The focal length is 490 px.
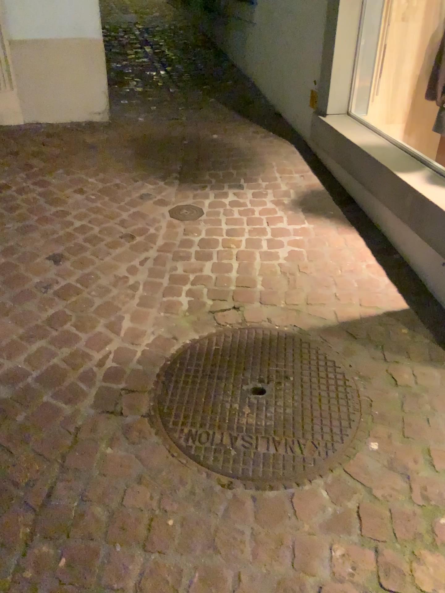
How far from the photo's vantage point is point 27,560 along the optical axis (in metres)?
1.24

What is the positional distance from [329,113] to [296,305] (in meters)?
1.64

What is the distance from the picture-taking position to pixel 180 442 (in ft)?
5.02

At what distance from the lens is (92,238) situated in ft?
8.05

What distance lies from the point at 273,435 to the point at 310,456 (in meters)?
0.13

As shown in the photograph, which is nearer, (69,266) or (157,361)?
(157,361)

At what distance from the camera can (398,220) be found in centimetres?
231

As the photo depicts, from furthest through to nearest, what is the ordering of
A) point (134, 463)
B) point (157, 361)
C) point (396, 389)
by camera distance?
point (157, 361) → point (396, 389) → point (134, 463)

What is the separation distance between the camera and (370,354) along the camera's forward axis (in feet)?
6.03

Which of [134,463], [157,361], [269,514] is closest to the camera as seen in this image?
[269,514]

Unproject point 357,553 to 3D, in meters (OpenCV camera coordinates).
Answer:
(0.34, 0.67, 1.25)

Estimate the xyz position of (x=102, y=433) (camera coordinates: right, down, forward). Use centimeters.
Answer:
(-38, 45, 155)

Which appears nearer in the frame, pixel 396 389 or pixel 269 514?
pixel 269 514

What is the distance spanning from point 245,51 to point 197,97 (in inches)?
28.2

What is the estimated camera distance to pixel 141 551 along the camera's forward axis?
125 cm

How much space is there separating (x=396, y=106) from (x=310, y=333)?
205 cm

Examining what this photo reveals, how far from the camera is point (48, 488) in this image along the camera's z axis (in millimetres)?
1387

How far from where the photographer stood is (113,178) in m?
3.01

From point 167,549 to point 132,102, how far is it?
3.98m

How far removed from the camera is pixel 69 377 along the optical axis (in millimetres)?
1726

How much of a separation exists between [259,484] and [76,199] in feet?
6.39

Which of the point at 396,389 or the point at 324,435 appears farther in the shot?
the point at 396,389

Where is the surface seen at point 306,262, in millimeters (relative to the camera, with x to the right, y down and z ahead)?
(401, -135, 2344)
